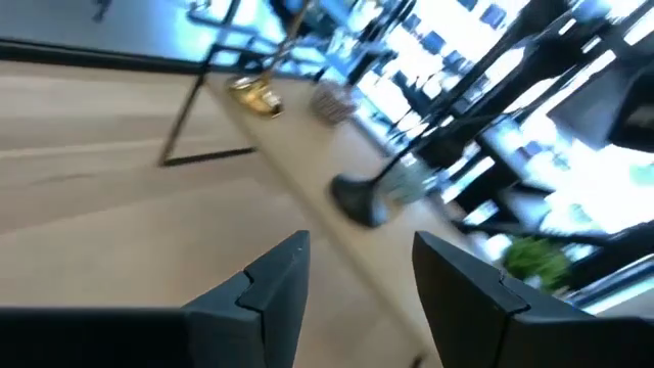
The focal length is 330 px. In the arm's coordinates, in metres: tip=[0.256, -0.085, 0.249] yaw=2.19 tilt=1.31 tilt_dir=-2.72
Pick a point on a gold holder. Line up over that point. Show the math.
Gold holder: pixel (250, 91)
Where the gripper would land: below the image
Gap right in the image ≈ -0.044 m
Gap up in the image ≈ 0.267 m
Image right, in the arm's axes = (cos(yaw), sin(yaw)) = (cos(2.19), sin(2.19)) = (-0.580, 0.814)
Image up, in the arm's axes = (-sin(yaw), cos(yaw)) = (-0.814, -0.580)
Move = gap right · image right + gap up · image up = -0.044 · (-0.580, 0.814) + 0.267 · (-0.814, -0.580) = (-0.192, -0.191) m
Target = tip + move = (0.256, -0.085) + (-0.192, -0.191) = (0.064, -0.276) m
Length of the move = √((-0.192)² + (-0.191)²) = 0.271 m
Lined up already (within 0.02 m)? 0.271 ≥ 0.02, so no
